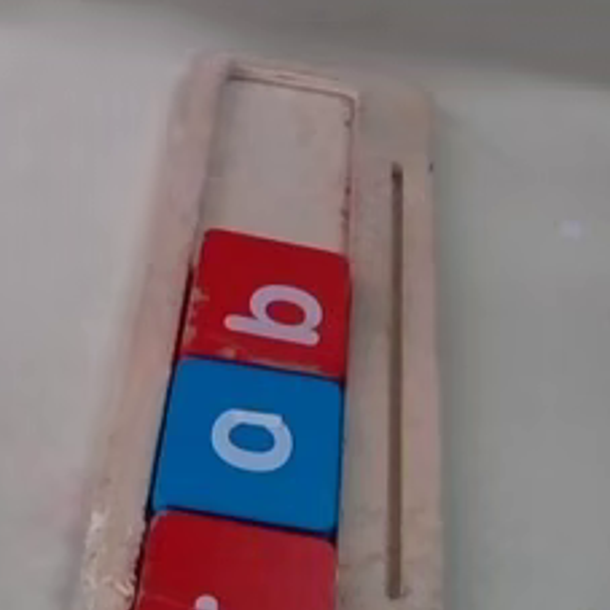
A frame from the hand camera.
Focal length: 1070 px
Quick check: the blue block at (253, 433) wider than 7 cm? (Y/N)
N
